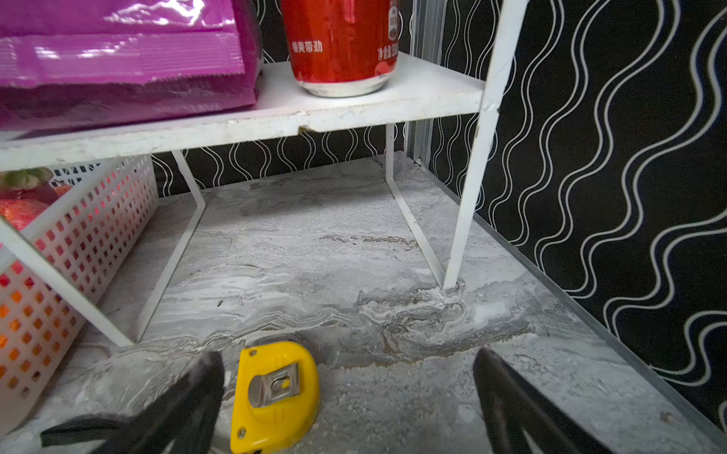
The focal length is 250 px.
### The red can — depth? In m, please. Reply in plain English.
The picture puts the red can at a depth of 0.128 metres.

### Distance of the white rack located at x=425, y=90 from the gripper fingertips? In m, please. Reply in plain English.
Measured at the fingertips, my distance to the white rack is 0.144 metres.

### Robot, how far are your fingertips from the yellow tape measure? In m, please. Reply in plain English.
From the fingertips, the distance to the yellow tape measure comes to 0.097 metres.

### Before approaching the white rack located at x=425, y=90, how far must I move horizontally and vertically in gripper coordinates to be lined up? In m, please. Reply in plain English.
To line the gripper up with the white rack located at x=425, y=90 in its own frame, it should move 0.047 metres to the right and 0.084 metres up.

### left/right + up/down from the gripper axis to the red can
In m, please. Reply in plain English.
In the wrist camera view, aligning the jaws with the red can takes a move of 0.002 metres to the left and 0.108 metres up.

